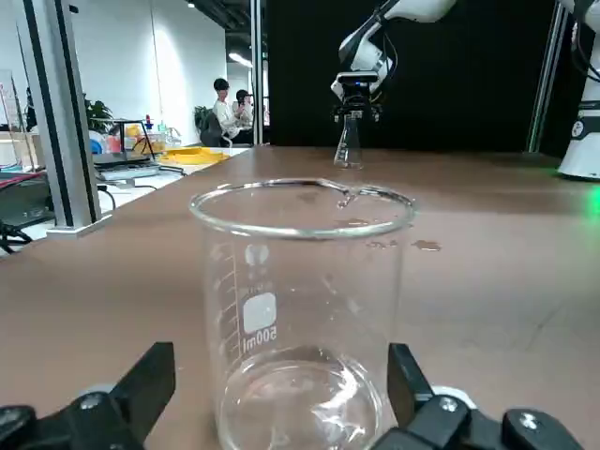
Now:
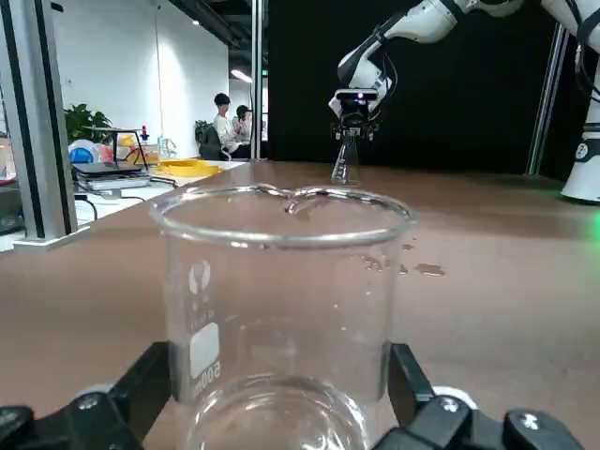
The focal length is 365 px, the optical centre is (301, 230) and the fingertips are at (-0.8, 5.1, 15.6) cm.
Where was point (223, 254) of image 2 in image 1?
[252, 245]
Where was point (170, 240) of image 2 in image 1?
[205, 233]
